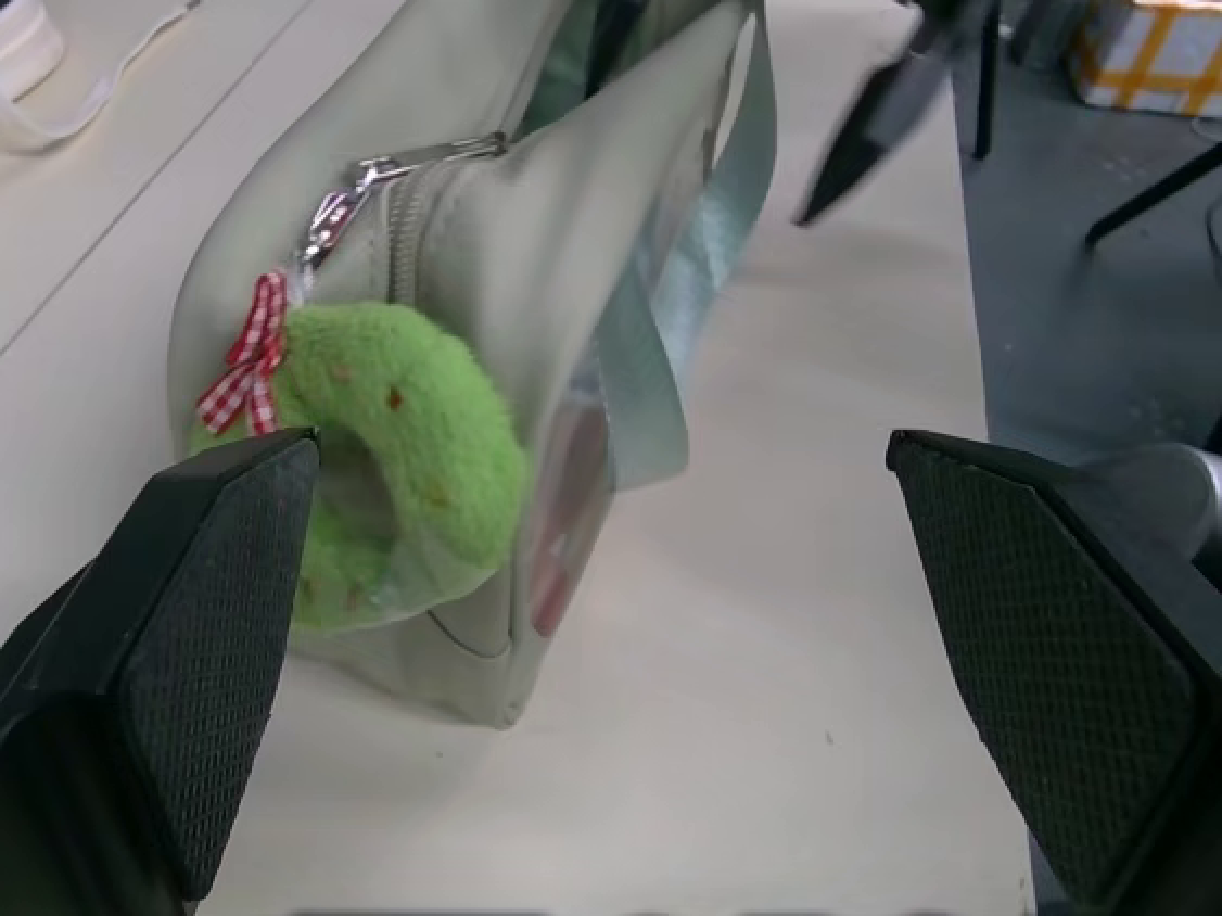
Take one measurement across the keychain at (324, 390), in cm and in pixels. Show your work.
Real span ≈ 4.6 cm
Opposite edges: (199, 401), (487, 378)
Apparent span = √((487 - 199)² + (401 - 378)²) = 289 px
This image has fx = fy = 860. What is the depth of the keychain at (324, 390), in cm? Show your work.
Depth = focal length × real span / apparent span = 860 × 4.6 / 289 = 13.7 cm
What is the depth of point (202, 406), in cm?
13.6
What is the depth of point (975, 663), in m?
0.084
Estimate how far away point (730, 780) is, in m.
0.235
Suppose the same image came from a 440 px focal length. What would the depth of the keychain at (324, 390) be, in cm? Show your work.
Depth = focal length × real span / apparent span = 440 × 4.6 / 289 = 7.0 cm
